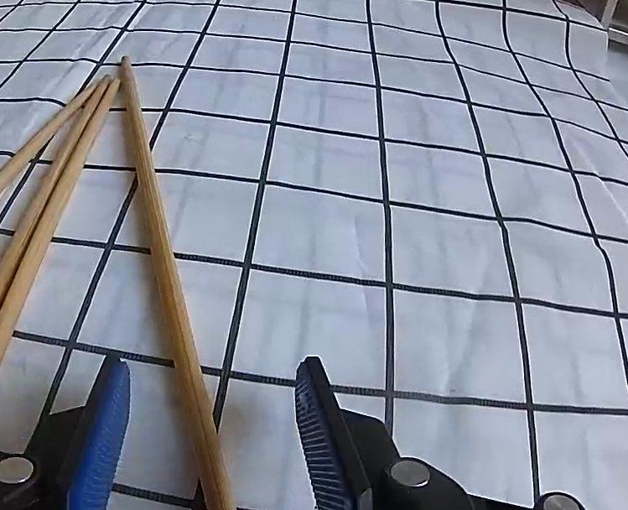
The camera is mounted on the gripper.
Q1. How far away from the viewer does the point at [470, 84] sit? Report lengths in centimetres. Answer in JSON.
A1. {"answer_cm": 25.5}

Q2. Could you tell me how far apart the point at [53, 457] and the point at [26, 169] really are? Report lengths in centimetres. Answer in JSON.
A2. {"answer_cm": 14.5}

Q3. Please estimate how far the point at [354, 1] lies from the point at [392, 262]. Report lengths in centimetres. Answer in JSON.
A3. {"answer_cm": 20.9}

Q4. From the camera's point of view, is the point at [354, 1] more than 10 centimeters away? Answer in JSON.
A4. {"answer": true}

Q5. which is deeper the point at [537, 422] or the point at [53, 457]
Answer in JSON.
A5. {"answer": "point at [537, 422]"}

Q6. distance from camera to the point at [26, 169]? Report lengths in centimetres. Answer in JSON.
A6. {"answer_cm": 18.0}

